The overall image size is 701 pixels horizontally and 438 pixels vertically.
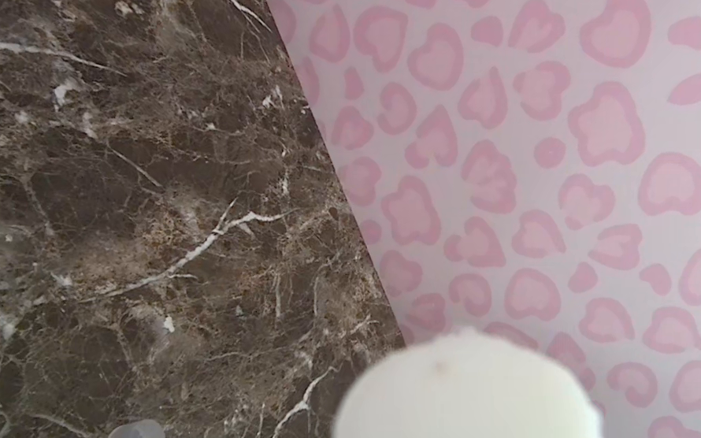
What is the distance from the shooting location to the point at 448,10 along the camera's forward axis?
0.620 m

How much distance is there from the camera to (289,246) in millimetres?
556

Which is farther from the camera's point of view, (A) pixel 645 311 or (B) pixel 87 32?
(A) pixel 645 311

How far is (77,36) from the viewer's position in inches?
17.65

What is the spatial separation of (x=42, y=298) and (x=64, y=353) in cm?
3.4

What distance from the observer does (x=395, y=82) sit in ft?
2.206

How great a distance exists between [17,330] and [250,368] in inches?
6.85

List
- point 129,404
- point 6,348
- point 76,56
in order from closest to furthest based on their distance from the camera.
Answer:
point 6,348, point 129,404, point 76,56

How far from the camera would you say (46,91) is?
1.355ft

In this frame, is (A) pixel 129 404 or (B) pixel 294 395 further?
(B) pixel 294 395

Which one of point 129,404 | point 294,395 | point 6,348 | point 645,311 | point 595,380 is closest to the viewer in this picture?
point 6,348

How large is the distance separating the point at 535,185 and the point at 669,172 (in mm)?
148

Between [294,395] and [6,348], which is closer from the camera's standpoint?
[6,348]

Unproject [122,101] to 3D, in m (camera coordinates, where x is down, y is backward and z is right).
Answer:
(-0.086, -0.460, -0.175)

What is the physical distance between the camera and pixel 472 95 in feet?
2.061

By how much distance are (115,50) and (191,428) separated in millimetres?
288

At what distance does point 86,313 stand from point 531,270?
474 mm

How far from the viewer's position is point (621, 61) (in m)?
0.538

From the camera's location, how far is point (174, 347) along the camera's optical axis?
0.420m

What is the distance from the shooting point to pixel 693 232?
0.534 m

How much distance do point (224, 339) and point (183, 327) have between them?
0.038m

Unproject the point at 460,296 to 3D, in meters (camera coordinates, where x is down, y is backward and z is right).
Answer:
(0.098, -0.691, 0.151)

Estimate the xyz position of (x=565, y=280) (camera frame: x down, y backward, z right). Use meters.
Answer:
(0.071, -0.618, 0.267)
